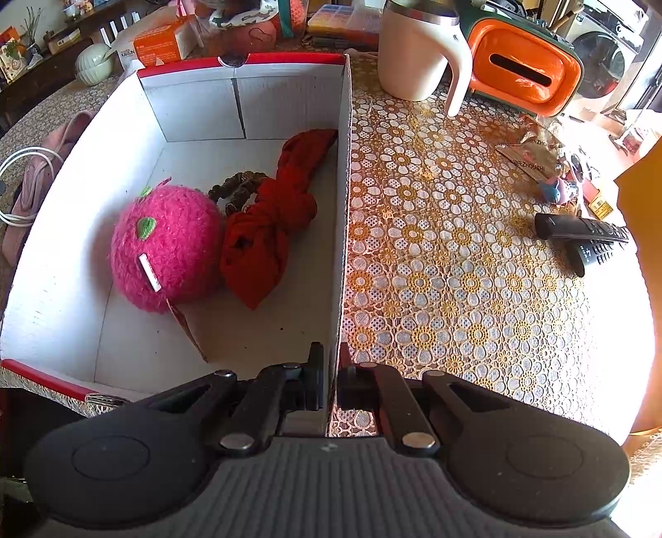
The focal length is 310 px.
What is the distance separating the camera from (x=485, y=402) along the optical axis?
66 mm

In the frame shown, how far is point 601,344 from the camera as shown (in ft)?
0.642

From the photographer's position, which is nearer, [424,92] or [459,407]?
[459,407]

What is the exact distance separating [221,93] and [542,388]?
1.208 feet

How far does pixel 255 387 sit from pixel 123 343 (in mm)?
185

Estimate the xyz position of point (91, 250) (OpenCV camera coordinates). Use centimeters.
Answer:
(-21.1, -2.4, 19.2)

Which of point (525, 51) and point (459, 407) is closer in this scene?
point (459, 407)

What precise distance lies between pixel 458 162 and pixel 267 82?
19.5 cm

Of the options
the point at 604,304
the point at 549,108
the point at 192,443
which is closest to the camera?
the point at 192,443

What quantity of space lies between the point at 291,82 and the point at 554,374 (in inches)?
12.68

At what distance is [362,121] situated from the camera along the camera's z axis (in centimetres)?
29.4

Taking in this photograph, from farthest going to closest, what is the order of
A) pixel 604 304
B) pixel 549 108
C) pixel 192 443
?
pixel 549 108 → pixel 604 304 → pixel 192 443

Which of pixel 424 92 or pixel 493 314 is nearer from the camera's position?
pixel 493 314

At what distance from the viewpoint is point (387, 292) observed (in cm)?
21.9

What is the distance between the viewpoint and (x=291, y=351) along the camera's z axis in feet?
0.684

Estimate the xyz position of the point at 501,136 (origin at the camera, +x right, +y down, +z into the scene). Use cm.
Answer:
(18.1, -16.4, 29.0)

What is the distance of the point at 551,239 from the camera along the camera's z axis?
23.9cm

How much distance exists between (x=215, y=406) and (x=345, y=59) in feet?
0.817

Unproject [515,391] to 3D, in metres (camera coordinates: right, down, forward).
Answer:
(0.127, 0.083, 0.190)

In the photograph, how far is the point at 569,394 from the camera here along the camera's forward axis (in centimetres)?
18.3

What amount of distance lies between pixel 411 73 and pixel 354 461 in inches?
14.33

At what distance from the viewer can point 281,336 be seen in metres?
0.213

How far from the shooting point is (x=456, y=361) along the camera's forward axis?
0.656 ft
